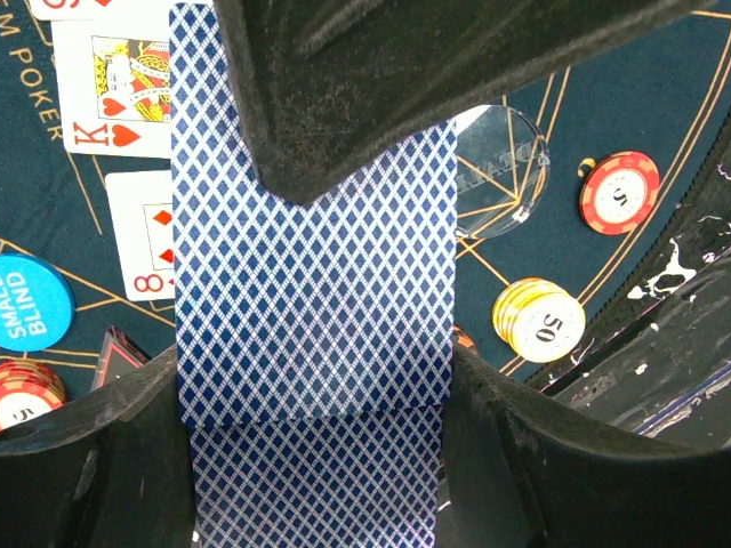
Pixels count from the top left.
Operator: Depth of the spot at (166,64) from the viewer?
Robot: 20.3 centimetres
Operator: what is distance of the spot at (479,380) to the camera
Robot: 10.4 centimetres
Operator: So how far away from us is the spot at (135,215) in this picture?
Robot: 22.3 centimetres
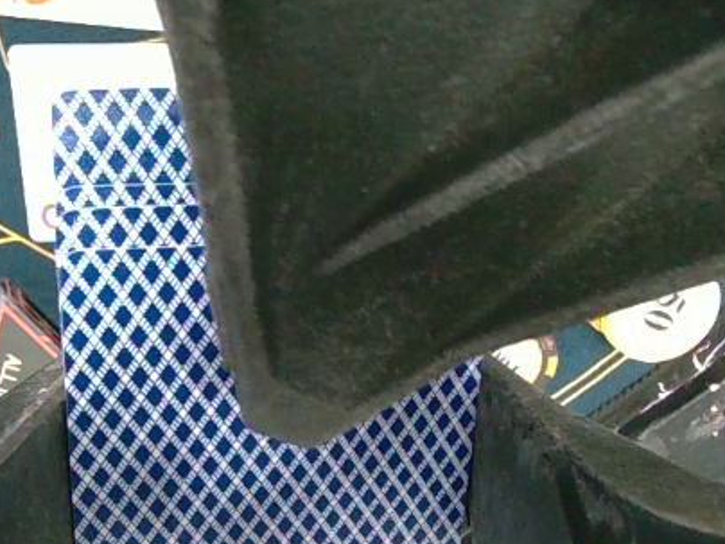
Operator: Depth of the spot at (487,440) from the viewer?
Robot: 12.0 centimetres
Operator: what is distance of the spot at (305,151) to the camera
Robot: 6.4 centimetres
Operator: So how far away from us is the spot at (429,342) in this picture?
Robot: 8.5 centimetres
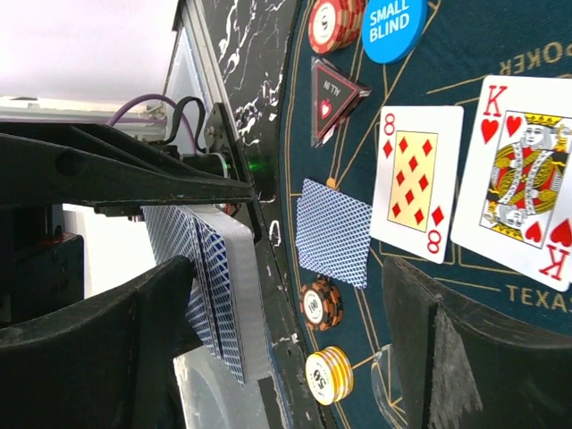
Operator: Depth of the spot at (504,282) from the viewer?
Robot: 18.6 centimetres
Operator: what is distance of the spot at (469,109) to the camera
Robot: 19.5 centimetres
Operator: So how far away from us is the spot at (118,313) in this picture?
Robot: 9.1 centimetres
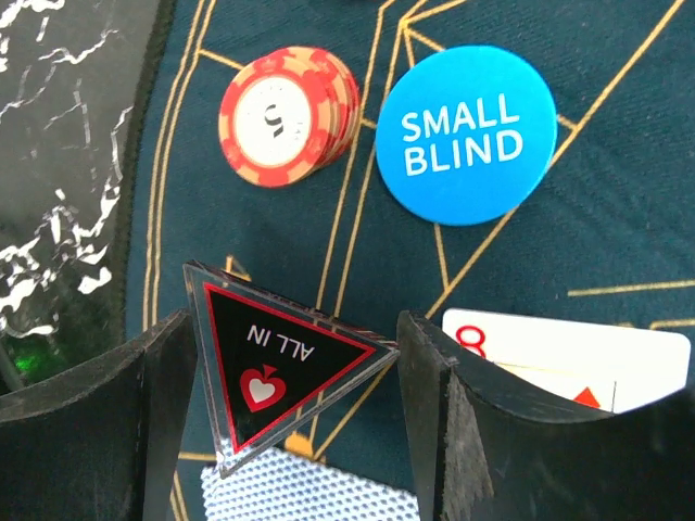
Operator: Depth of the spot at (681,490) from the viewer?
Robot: 4.0 centimetres
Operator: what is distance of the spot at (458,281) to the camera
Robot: 14.6 centimetres
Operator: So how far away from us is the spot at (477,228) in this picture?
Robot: 14.2 centimetres
